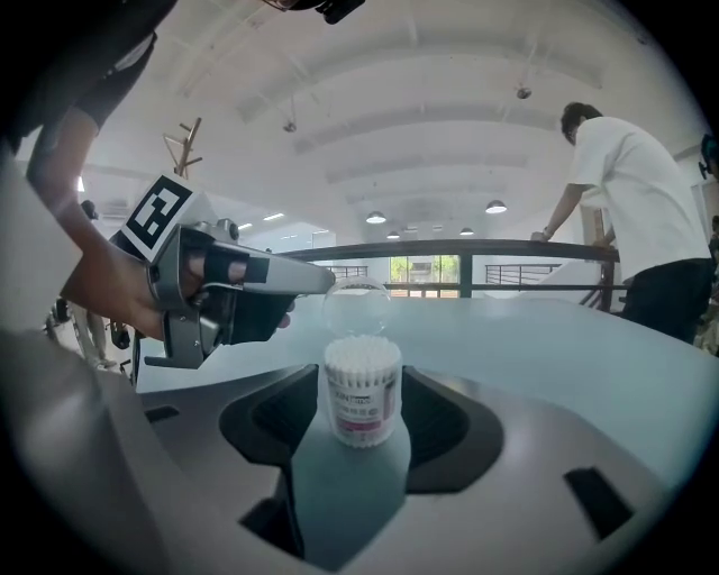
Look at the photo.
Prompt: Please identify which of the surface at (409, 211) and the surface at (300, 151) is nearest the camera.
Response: The surface at (300, 151)

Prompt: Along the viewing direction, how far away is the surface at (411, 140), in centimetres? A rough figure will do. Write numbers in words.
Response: Two hundred ninety-three centimetres

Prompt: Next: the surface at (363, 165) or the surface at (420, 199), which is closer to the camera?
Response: The surface at (363, 165)

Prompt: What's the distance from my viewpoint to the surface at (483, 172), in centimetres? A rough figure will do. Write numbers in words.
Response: Three hundred forty-one centimetres

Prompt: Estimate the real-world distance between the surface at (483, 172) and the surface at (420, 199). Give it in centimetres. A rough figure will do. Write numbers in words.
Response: Two hundred nine centimetres

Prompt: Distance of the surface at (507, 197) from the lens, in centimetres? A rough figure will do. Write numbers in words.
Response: Three hundred ninety-eight centimetres

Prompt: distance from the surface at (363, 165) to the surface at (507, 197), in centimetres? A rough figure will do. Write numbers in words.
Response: Four hundred fifty centimetres

